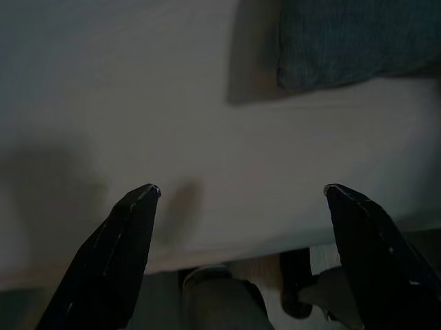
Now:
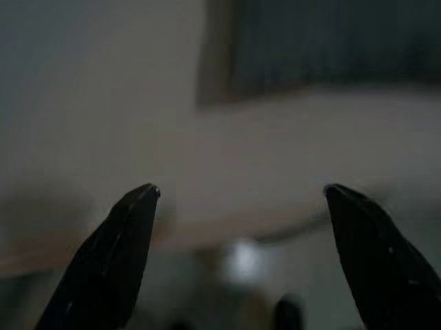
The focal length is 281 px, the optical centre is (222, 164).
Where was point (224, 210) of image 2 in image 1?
[274, 207]
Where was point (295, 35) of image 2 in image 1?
out of view
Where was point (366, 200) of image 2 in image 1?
on the gripper
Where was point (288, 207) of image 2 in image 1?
hidden
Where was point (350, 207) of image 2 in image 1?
on the gripper
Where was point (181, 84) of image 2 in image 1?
[216, 33]
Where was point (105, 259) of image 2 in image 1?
on the gripper
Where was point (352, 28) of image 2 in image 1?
out of view
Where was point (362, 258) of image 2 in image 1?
on the gripper
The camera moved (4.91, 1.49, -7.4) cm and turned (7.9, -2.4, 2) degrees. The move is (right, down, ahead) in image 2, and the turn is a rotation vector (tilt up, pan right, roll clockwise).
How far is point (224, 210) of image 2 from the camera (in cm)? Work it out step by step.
Match in image 1: (274, 207)
Lens distortion: small
Corrected for the turn = (274, 207) rotated by (-7.9, 2.4, -2) degrees = (290, 246)
Shift in x = 290 - 224 = 66 px
Pixels from centre = 290 - 222 = 68 px
Depth = (focal length * move right - pixels from centre * move ahead) / shift = (281 * 4.91 - 68 * (-7.4)) / 66 = (1379.71 - (-503.2)) / 66 = 1882.91 / 66 = 28.5 cm
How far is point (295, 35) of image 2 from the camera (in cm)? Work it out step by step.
Match in image 1: out of view, so can't triangulate
Depth by eye ~ 25.1 cm
